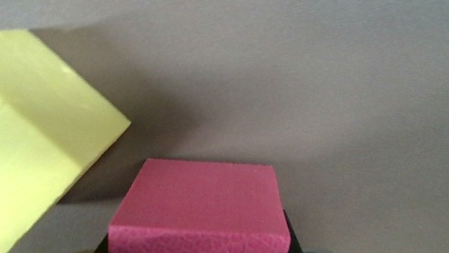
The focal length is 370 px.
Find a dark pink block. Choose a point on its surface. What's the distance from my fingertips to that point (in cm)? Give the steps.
Where the fingertips would meet: at (203, 224), depth ≈ 16.4 cm
Dark pink block: at (198, 226), depth ≈ 11.8 cm
Ahead = object depth − fingertip depth = 11.8 − 16.4 = -4.6 cm
Right of the fingertips ≈ 0.1 cm
Down from the fingertips ≈ -1.6 cm
Total distance = √(ahead² + right² + down²) = √((-4.6)² + 0.1² + (-1.6)²) = 4.9 cm
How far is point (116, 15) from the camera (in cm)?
16.3
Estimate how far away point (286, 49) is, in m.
0.165
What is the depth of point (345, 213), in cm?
17.9
